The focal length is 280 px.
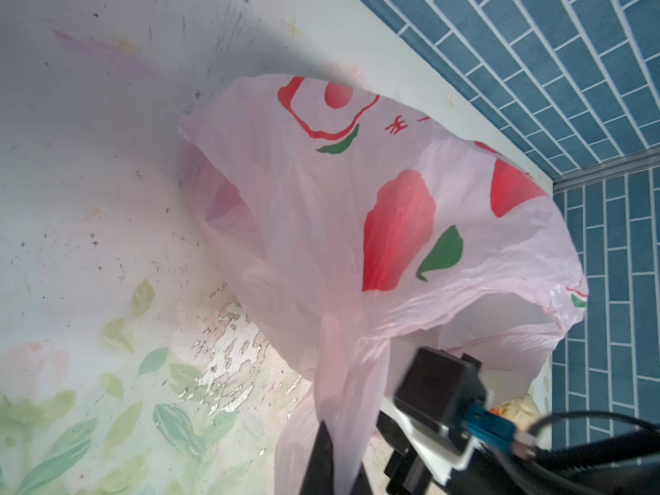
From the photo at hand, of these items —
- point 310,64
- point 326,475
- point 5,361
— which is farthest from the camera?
point 310,64

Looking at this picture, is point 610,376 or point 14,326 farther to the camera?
point 610,376

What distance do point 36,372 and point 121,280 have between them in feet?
0.276

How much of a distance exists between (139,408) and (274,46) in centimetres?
39.8

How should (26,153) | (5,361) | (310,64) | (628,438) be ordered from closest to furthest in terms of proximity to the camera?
(628,438) → (5,361) → (26,153) → (310,64)

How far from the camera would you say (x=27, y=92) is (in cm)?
23.5

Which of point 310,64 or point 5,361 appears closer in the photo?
point 5,361

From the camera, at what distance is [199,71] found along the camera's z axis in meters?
0.310

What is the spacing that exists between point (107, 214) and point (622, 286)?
3.266 ft

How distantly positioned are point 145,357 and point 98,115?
0.206m

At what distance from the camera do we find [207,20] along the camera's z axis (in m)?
0.323

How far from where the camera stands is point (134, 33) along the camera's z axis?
0.930ft

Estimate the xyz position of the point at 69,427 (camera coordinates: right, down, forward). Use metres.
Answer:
(-0.209, 0.135, 0.214)

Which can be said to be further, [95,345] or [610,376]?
[610,376]

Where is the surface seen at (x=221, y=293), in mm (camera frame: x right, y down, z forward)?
(-114, 46, 290)

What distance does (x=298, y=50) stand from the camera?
15.00 inches

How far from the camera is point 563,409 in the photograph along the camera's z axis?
0.697 metres

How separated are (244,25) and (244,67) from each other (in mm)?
47

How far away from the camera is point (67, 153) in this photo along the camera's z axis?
0.242 meters

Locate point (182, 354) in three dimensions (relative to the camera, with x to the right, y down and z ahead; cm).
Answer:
(-14.2, 9.7, 26.3)

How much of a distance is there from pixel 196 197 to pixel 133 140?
70 mm

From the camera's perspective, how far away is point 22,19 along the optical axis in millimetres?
242

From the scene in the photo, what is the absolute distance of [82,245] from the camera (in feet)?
0.779
